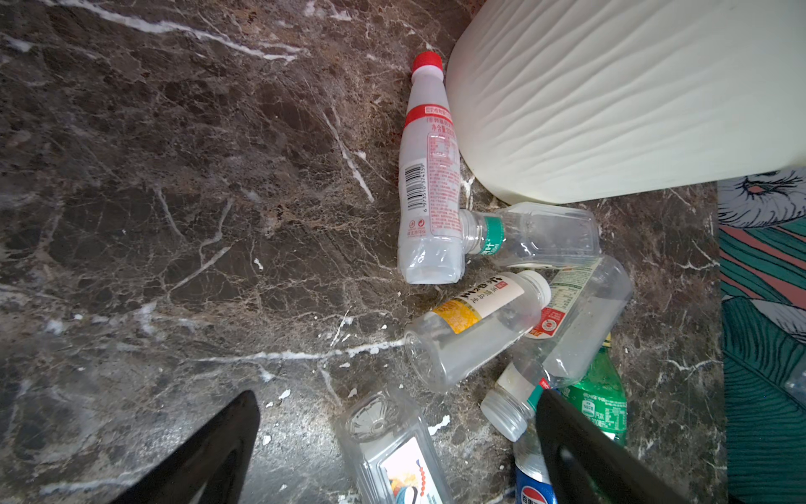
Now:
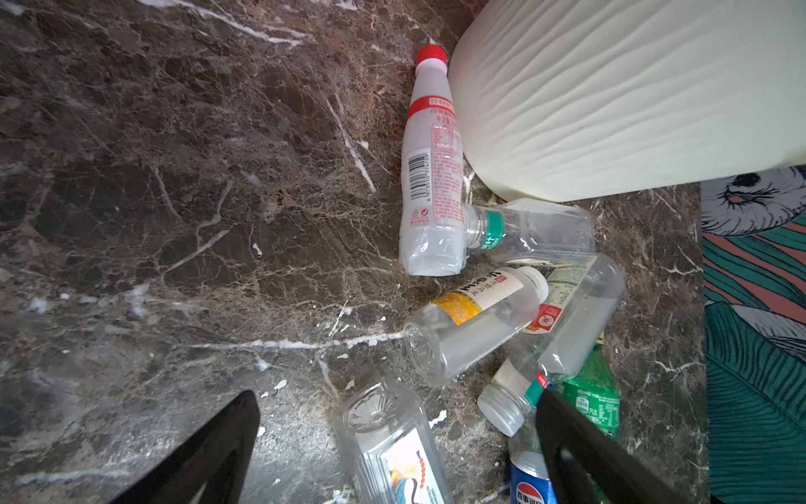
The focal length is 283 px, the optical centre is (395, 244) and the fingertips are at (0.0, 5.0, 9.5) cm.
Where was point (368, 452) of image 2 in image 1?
[367, 461]
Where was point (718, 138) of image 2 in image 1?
[720, 143]
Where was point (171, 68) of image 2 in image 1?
[170, 92]
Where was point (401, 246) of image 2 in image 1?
[400, 256]
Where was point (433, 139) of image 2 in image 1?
[428, 149]
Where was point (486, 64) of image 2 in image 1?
[483, 68]
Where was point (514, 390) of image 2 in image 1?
[517, 395]
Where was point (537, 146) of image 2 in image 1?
[536, 151]
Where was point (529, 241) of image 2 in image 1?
[529, 246]
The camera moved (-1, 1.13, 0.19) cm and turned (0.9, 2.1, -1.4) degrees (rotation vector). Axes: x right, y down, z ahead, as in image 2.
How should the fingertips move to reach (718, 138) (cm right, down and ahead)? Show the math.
Same point in image 1: (720, 143)
Lens distortion: small
Corrected for the turn = (720, 143) rotated by (-0.9, -2.1, 1.4) degrees = (698, 159)
Shift in y = 159 - 138 = 21 px
Pixels from centre = 159 - 244 = -85 px
Depth = (focal length * move down - pixels from centre * move ahead) / shift = (283 * 1.13 - (-85) * 0.19) / 21 = (319.79 - (-16.15)) / 21 = 335.94 / 21 = 16.0 cm
Right of the camera ~ 18.3 cm
Down from the camera ~ -5.6 cm
From the fingertips = (right, down, depth) - fingertips = (18.3, -5.6, 16.0) - (0.0, 5.0, 9.5) = (18.3, -10.6, 6.5) cm
Between the fingers? no
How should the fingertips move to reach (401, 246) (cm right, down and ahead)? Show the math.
Same point in image 1: (400, 256)
Lens distortion: small
Corrected for the turn = (400, 256) rotated by (-0.9, -2.1, 1.4) degrees = (389, 260)
Shift in y = 260 - 246 = 14 px
Pixels from centre = 260 - 244 = 16 px
Depth = (focal length * move down - pixels from centre * move ahead) / shift = (283 * 1.13 - 16 * 0.19) / 14 = (319.79 - 3.04) / 14 = 316.75 / 14 = 22.6 cm
Right of the camera = (x - centre x) * depth / focal length = (401 - 395) * 22.6 / 283 = 0.5 cm
Down from the camera = (y - centre y) * depth / focal length = (246 - 244) * 22.6 / 283 = 0.2 cm
From the fingertips = (right, down, depth) - fingertips = (0.5, 0.2, 22.6) - (0.0, 5.0, 9.5) = (0.5, -4.8, 13.1) cm
Between the fingers? no
